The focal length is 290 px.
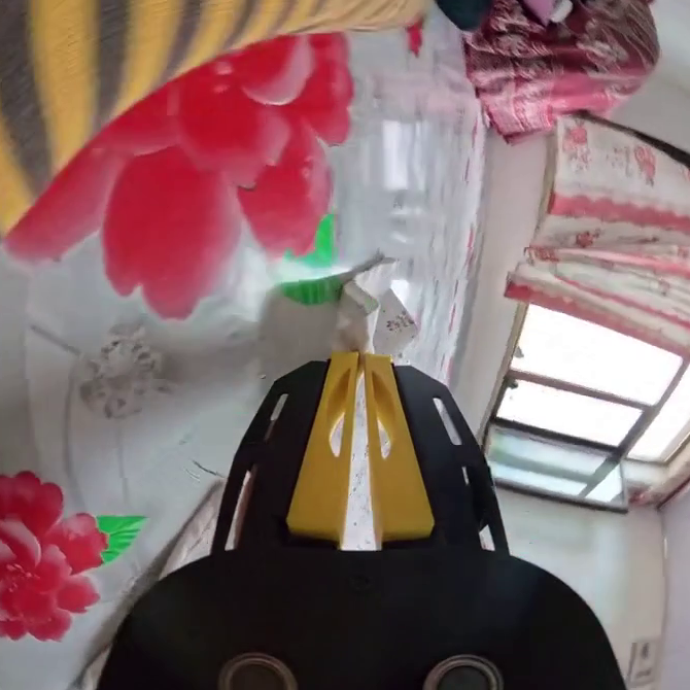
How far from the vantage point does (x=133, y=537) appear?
0.295 feet

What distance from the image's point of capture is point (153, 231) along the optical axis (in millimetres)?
90

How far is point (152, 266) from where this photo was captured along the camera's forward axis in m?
0.094

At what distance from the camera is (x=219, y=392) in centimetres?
13.8

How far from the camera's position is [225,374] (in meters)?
0.139

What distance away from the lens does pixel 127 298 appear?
0.087 m

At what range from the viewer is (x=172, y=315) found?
4.19 inches

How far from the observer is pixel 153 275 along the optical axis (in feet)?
0.312
